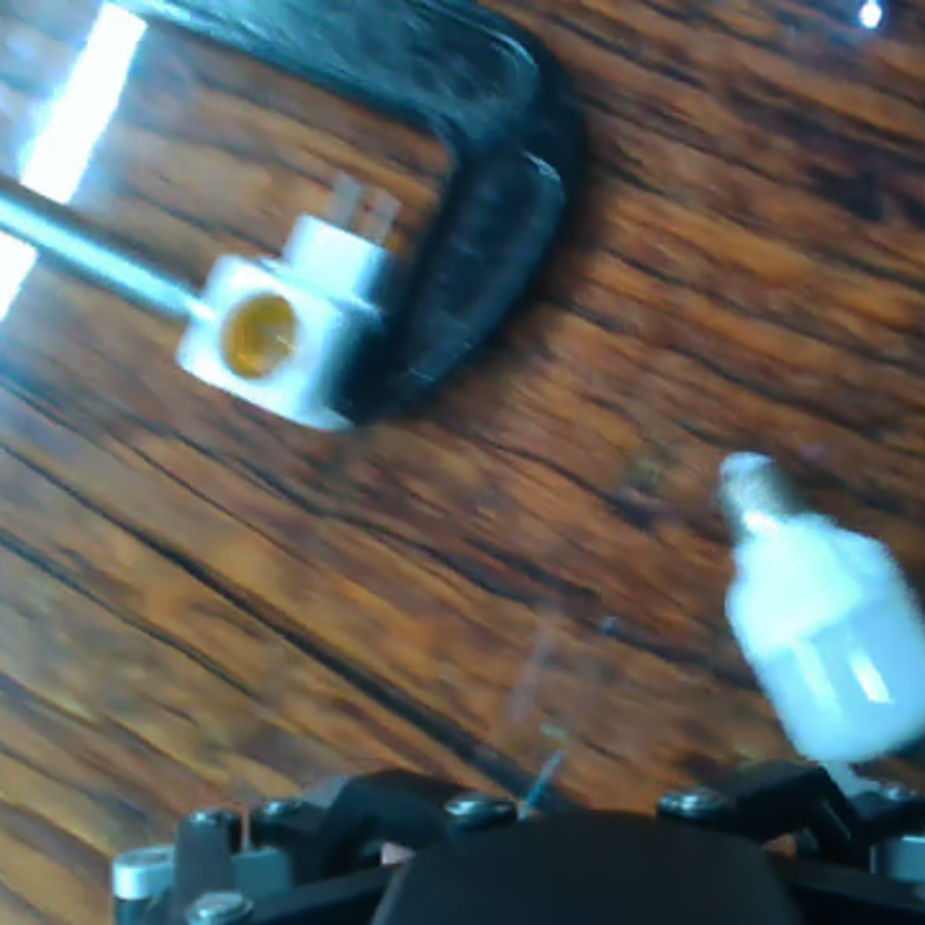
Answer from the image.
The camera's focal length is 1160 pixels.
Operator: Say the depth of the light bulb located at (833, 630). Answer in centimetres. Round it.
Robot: Approx. 32 cm.
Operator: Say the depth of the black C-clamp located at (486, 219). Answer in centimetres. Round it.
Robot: Approx. 37 cm.
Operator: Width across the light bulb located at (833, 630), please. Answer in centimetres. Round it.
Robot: Approx. 5 cm.
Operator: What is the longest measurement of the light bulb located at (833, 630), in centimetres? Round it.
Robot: Approx. 10 cm.
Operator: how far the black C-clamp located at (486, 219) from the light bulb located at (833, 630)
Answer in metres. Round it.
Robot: Approx. 0.17 m.
